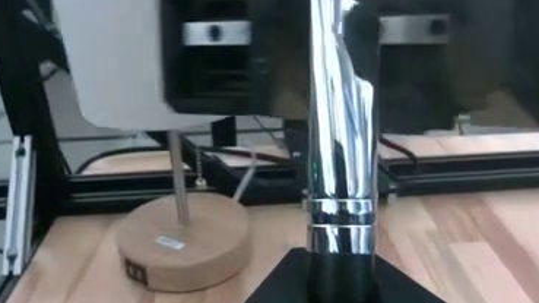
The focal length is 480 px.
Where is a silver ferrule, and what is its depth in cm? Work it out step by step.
Position in the image: (343, 106)
Endpoints: (308, 122), (376, 122)
Apparent span = 376 - 308 = 68 px
True span ≈ 1.2 cm
Depth = focal length * true span / apparent span = 480 * 1.2 / 68 = 8.5 cm
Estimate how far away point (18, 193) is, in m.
0.507
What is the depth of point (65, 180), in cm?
57.4
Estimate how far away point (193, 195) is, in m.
0.553
